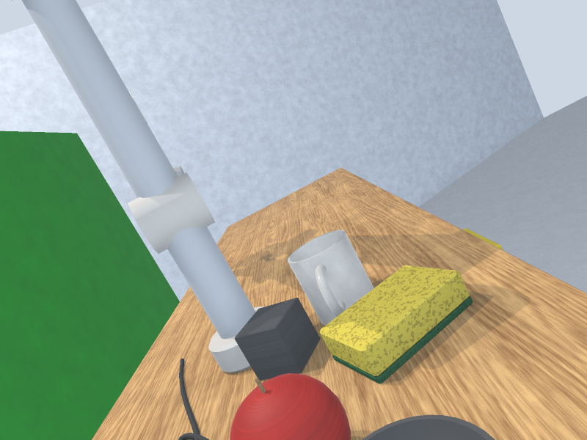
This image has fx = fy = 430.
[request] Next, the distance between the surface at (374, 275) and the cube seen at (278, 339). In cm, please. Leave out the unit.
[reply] 18.1
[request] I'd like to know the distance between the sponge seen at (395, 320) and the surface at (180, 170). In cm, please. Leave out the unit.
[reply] 64.1
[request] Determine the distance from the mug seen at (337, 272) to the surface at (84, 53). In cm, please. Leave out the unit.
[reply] 34.1
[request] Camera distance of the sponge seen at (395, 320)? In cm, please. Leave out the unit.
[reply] 34.0
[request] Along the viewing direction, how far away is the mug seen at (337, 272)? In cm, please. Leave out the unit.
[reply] 44.3
